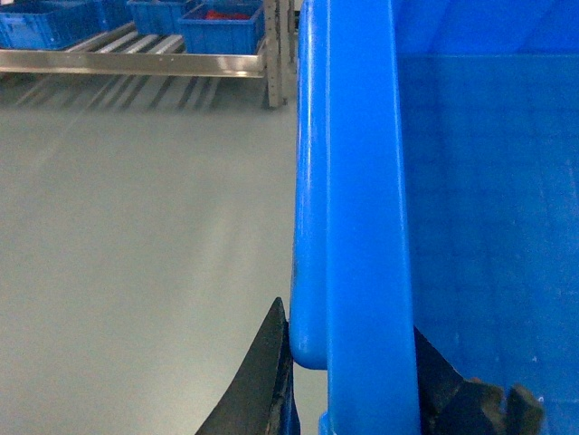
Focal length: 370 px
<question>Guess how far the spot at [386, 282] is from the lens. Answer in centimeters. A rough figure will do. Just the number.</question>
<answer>6</answer>
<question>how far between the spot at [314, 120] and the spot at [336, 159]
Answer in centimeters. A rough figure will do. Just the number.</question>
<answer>1</answer>
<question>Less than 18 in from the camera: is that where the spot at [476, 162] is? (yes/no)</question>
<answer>yes</answer>
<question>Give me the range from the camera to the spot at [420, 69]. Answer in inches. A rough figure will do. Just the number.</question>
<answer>10</answer>
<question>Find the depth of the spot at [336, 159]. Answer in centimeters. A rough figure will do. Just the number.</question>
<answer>7</answer>
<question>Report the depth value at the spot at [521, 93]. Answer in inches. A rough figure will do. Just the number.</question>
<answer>10</answer>
